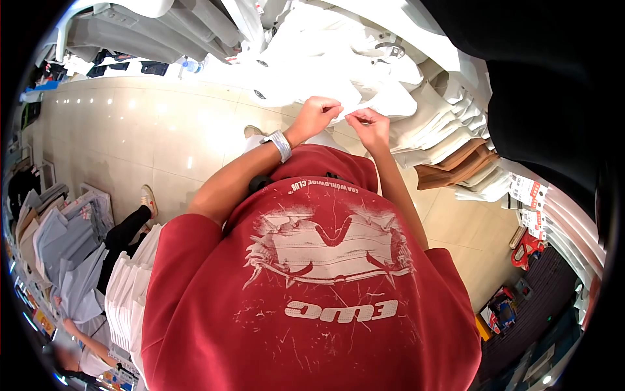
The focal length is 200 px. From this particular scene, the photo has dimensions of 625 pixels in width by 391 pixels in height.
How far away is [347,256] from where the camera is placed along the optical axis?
0.214 meters

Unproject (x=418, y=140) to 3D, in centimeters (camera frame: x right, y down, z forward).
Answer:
(30.9, -16.9, 49.0)

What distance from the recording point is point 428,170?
699 mm

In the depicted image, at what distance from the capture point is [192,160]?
1237 mm

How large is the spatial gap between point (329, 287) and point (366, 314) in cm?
5.1

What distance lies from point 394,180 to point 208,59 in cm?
124.4

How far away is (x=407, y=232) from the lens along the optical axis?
0.877ft

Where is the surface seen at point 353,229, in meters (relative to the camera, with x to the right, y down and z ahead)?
(0.051, 0.036, 0.232)

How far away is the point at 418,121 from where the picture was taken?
470mm

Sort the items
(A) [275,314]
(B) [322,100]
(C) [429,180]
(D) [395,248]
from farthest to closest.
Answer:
(C) [429,180], (B) [322,100], (D) [395,248], (A) [275,314]

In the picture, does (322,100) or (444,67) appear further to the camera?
(322,100)

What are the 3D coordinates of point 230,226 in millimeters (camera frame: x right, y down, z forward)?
(-135, 45, 317)

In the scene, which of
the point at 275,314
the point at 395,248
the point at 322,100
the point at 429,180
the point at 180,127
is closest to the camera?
the point at 275,314

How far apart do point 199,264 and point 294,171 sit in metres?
0.212

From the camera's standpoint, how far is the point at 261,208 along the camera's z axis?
0.981 feet

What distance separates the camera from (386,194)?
1.310ft

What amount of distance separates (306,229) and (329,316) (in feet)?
0.376

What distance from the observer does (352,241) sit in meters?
0.222

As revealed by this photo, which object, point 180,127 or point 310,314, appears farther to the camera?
point 180,127

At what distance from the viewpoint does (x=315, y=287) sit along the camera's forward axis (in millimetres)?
200

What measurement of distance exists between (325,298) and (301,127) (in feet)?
0.956

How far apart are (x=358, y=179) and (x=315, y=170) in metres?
0.099

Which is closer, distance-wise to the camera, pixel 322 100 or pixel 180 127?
pixel 322 100
